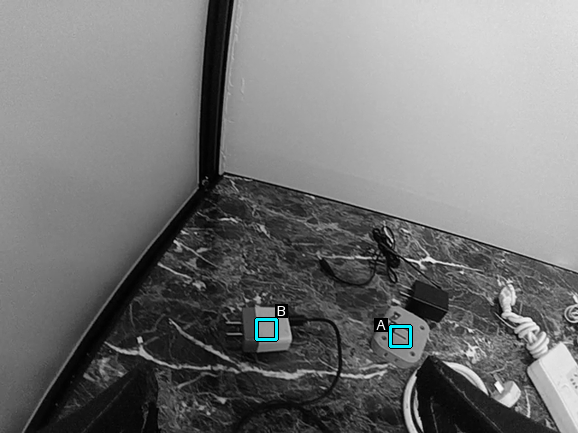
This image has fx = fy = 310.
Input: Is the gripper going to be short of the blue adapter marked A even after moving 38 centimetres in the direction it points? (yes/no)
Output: no
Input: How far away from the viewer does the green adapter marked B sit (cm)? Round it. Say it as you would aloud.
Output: twenty-eight centimetres
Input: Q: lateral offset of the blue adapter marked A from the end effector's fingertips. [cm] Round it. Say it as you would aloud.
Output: right: twelve centimetres
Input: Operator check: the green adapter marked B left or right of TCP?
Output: left
